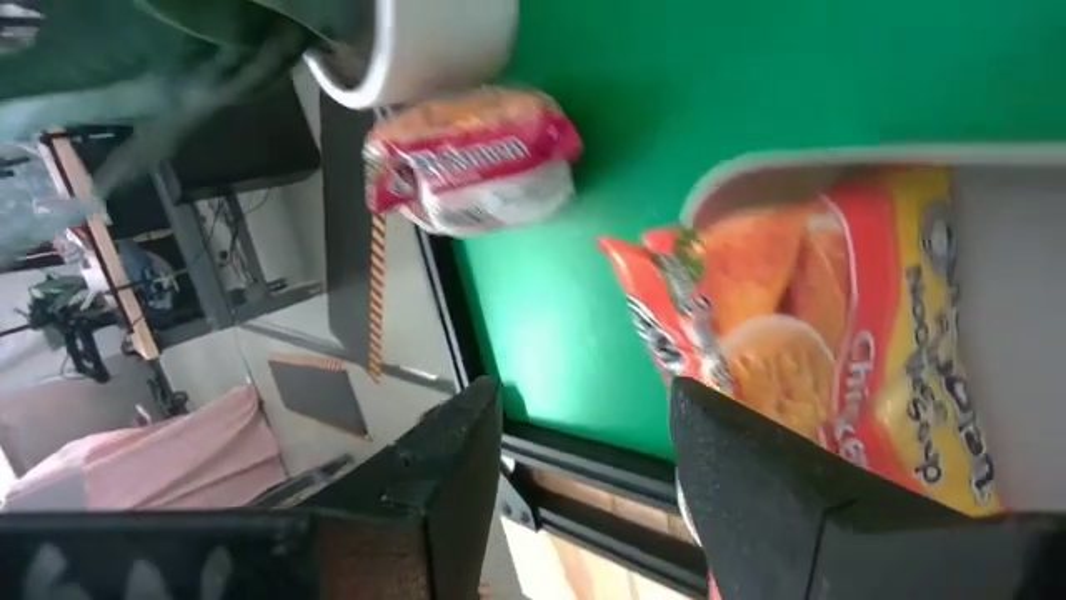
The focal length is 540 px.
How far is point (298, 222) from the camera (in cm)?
276.9
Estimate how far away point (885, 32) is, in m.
0.170
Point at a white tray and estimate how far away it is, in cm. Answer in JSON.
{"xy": [1000, 185], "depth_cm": 16.3}
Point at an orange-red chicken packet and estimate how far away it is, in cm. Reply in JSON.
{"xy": [800, 317], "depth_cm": 13.5}
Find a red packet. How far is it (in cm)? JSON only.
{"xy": [470, 159], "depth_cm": 22.2}
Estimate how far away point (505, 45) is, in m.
0.275
